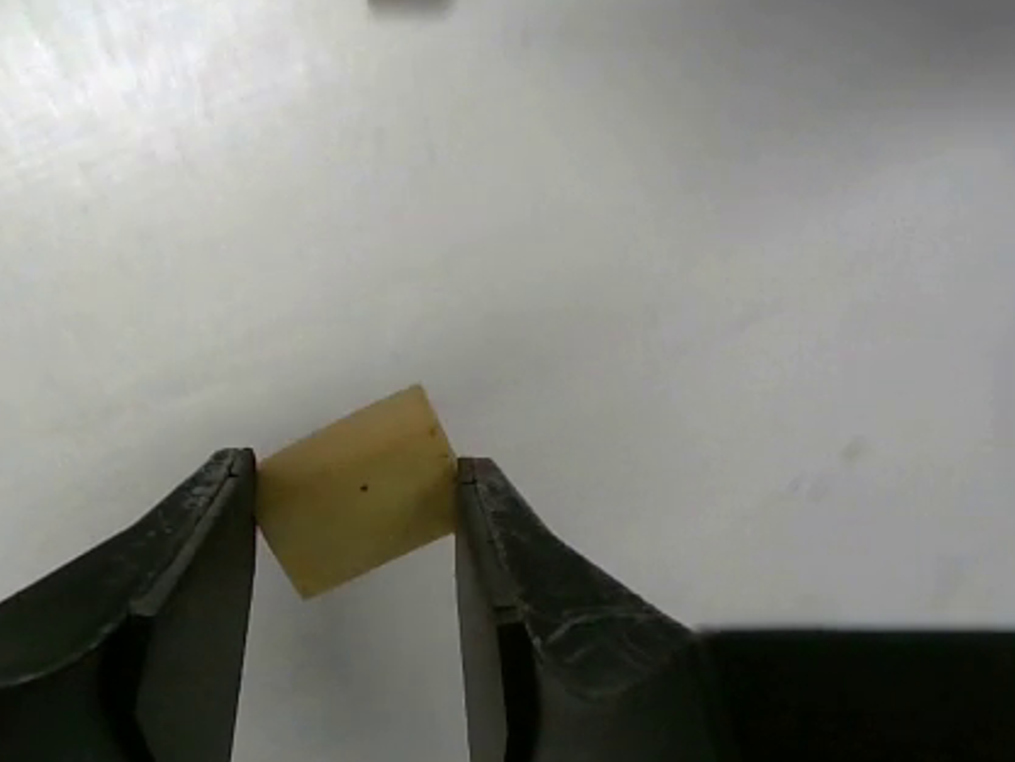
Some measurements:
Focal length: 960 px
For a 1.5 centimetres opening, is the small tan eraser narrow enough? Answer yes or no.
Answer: No
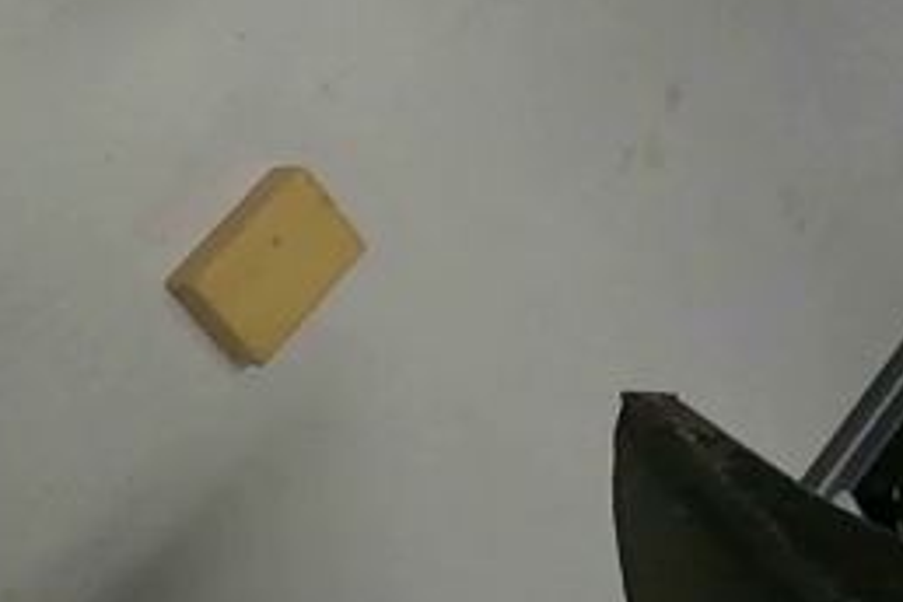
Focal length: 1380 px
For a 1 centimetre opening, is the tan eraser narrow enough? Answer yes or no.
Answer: No
